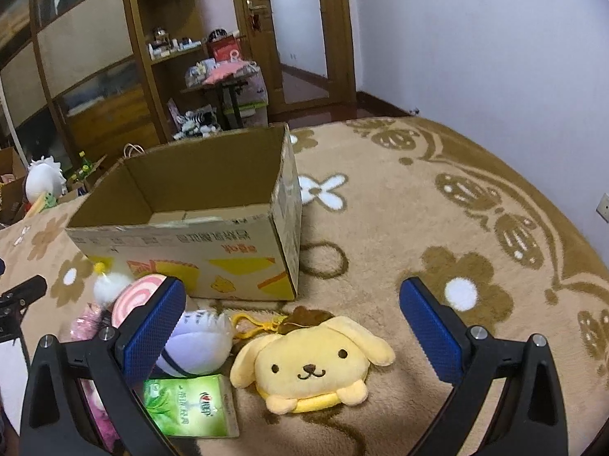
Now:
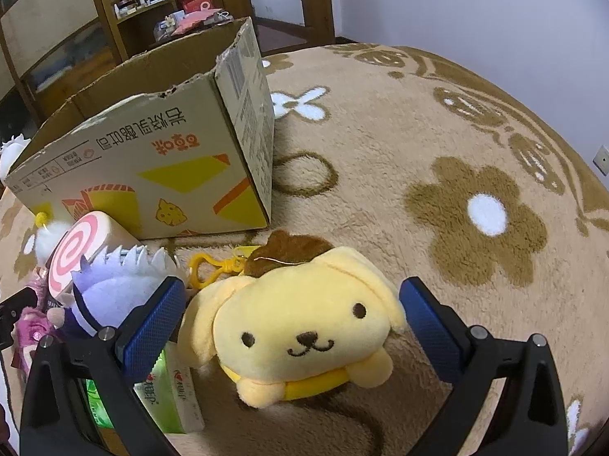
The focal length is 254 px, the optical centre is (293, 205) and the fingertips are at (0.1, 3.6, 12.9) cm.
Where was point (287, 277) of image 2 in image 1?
[302, 334]
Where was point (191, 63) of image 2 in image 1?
[237, 156]
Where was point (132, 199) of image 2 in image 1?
[194, 273]
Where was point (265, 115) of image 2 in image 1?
[296, 211]
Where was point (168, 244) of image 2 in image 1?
[216, 304]
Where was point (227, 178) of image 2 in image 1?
[271, 270]
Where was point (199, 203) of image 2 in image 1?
[248, 282]
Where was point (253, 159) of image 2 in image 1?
[289, 256]
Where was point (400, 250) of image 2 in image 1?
[388, 321]
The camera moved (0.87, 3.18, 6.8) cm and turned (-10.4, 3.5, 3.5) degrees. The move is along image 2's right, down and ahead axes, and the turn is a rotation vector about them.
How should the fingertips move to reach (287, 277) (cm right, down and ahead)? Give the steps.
Same point in image 1: (302, 334)
Lens distortion: too large to triangulate
Depth by eye ≈ 10.1 cm
Right of the camera = (x - centre x) × depth / focal length = (287 - 293) × 10.1 / 254 = -0.2 cm
Down from the camera = (y - centre y) × depth / focal length = (277 - 205) × 10.1 / 254 = 2.9 cm
From the fingertips = (right, down, depth) - fingertips = (-0.2, 2.9, 10.1) - (0.1, 3.6, 12.9) = (-0.3, -0.7, -2.8) cm
If I closed now, would that point be between the fingertips? maybe
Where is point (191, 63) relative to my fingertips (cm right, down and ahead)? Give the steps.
Same point in image 1: (237, 156)
Lens distortion: too large to triangulate
Depth by eye ≈ 20.2 cm
Right of the camera ≈ -9.8 cm
Down from the camera ≈ -13.8 cm
From the fingertips = (right, down, depth) - fingertips = (-9.8, -13.8, 20.2) - (0.1, 3.6, 12.9) = (-9.9, -17.4, 7.3) cm
If I closed now, would that point be between the fingertips? no
